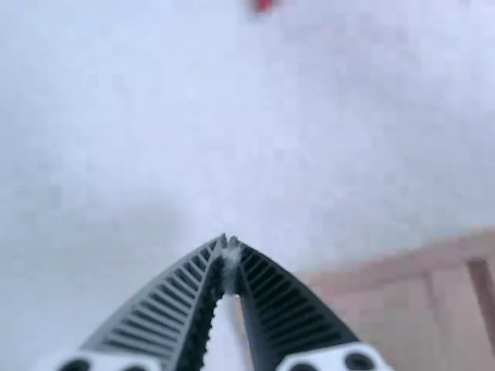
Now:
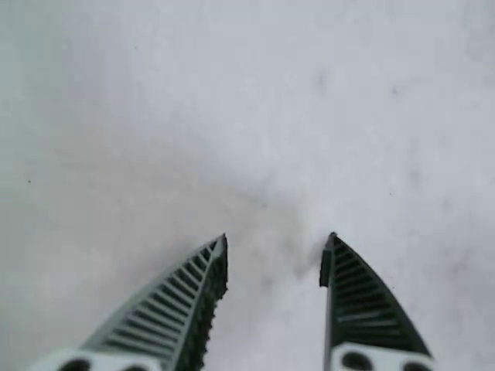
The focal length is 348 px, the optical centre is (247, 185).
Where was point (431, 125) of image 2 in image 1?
[164, 53]
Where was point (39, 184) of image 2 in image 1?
out of view
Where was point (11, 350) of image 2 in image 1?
out of view
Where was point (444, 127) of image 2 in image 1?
[174, 51]
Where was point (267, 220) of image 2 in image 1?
[70, 179]
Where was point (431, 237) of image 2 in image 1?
[201, 138]
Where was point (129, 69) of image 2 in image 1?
out of view
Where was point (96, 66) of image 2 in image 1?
out of view
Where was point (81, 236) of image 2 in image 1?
out of view
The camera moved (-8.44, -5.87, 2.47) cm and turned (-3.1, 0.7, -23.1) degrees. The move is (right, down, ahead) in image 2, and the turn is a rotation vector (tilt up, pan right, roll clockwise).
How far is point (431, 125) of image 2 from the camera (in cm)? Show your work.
Match in image 1: (164, 53)
Lens distortion: small
With the camera's turn undone = (164, 53) rotated by (3.1, -0.7, 23.1) degrees = (221, 7)
Parallax in x = 221 - 431 = -210 px
Pixels from centre = 221 - 247 = -26 px
Depth = (focal length × move right - pixels from centre × move ahead) / parallax = (348 × (-8.44) - (-26) × 2.47) / (-210) = (-2937.12 - (-64.22)) / (-210) = -2872.9 / (-210) = 13.7 cm
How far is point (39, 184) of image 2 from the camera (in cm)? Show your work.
Match in image 1: out of view, so can't triangulate
Depth by eye ≈ 14.0 cm
